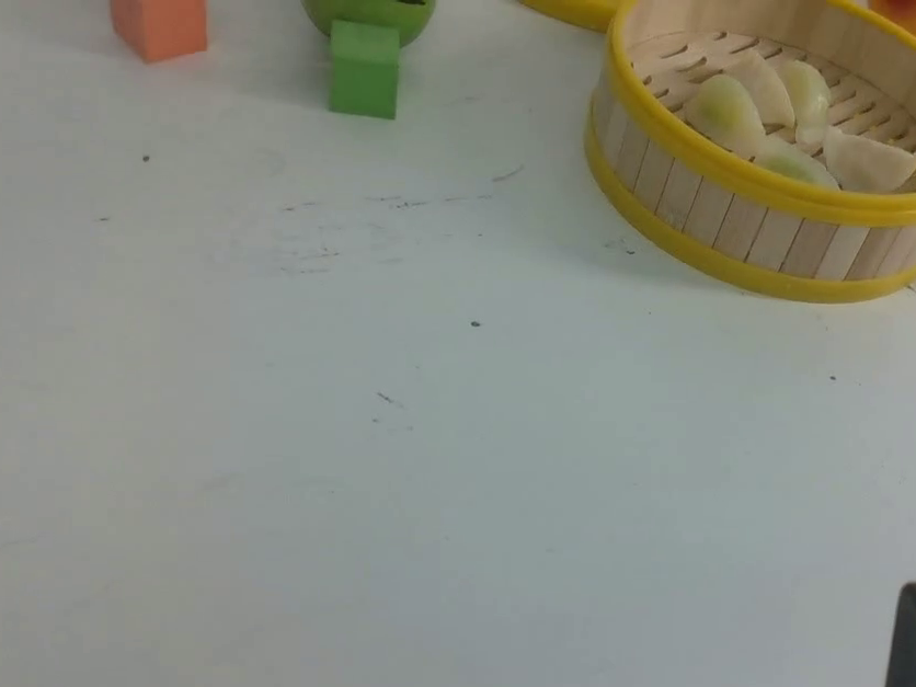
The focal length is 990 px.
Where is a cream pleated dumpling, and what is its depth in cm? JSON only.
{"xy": [868, 165], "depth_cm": 54.6}
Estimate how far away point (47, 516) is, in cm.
34.8
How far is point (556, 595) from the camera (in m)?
0.374
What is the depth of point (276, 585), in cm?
35.1
